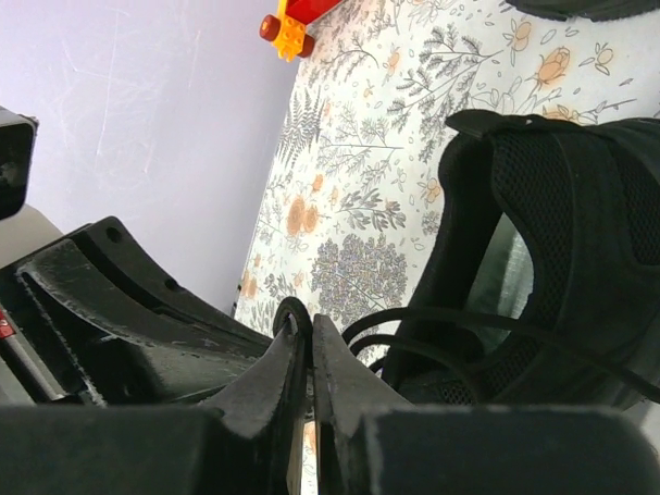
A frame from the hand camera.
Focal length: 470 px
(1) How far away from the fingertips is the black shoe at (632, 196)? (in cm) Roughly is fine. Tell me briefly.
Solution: Something like 11 centimetres.
